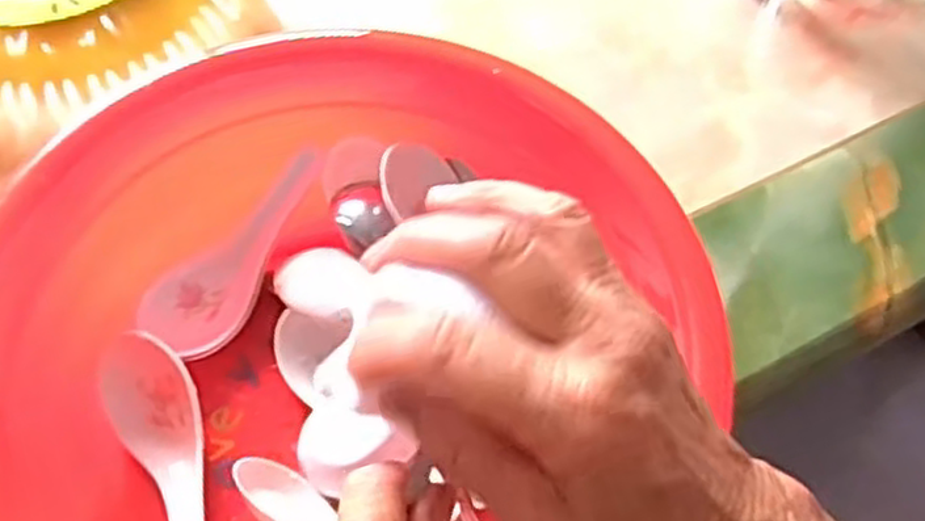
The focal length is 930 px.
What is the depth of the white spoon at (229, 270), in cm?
45.0
